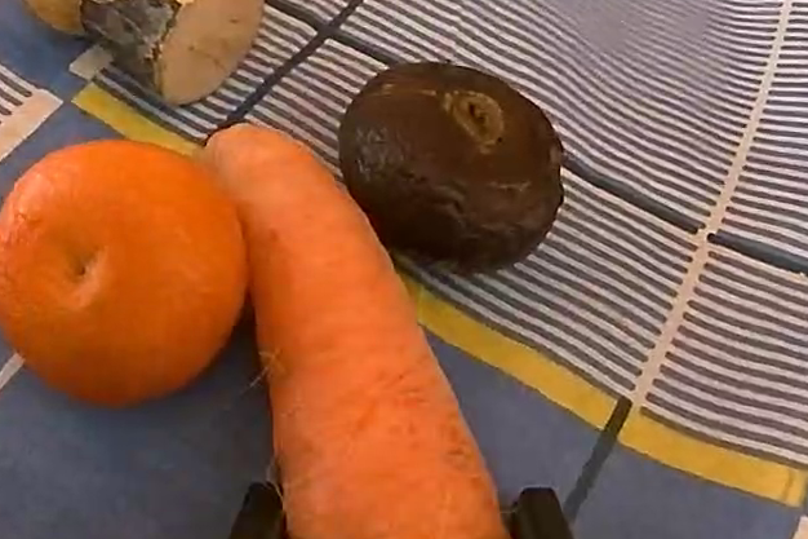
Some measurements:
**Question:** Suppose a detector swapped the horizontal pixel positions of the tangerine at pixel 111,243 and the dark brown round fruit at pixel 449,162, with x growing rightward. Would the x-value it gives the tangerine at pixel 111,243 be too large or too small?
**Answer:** Too large.

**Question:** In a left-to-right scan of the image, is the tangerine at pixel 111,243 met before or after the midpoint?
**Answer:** Before.

